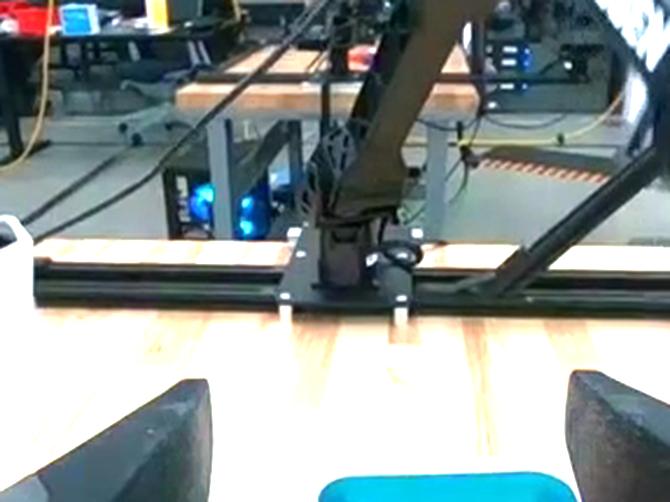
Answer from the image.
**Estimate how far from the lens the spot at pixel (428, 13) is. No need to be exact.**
Maybe 50cm.

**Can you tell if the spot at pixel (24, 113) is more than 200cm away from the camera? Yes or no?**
Yes.

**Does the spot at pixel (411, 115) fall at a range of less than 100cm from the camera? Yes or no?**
Yes.

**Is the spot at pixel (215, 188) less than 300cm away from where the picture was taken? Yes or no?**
Yes.

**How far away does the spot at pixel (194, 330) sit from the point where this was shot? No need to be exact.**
I'd say 70cm.

